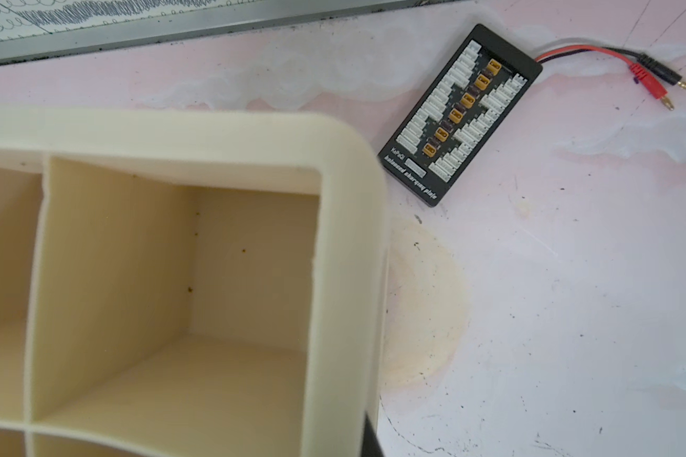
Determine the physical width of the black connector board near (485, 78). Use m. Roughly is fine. Around 0.07 m across.
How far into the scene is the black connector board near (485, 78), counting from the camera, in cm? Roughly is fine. Close to 30 cm.
